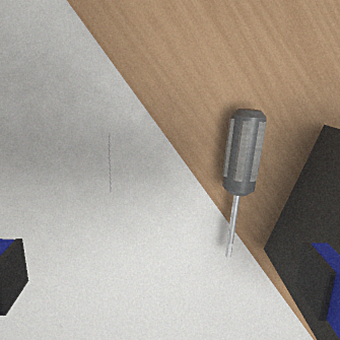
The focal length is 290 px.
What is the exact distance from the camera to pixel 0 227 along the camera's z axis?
7.29 inches

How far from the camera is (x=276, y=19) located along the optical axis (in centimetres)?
15.0

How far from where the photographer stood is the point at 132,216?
186 millimetres

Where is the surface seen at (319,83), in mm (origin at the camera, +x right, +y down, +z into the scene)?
(83, -48, 161)

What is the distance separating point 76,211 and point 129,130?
0.064 meters

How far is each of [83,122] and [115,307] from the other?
13.5cm

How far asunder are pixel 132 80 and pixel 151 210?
81 millimetres

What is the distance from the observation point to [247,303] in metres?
0.209

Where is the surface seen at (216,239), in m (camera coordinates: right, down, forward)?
(0.031, 0.046, 0.192)

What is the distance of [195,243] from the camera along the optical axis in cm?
19.3

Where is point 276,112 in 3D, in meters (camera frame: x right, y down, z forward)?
(0.061, -0.033, 0.165)

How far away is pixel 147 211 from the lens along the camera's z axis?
185 millimetres

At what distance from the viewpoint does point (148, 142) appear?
0.559ft

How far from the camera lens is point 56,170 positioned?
0.571 ft

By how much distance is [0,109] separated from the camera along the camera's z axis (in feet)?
0.529
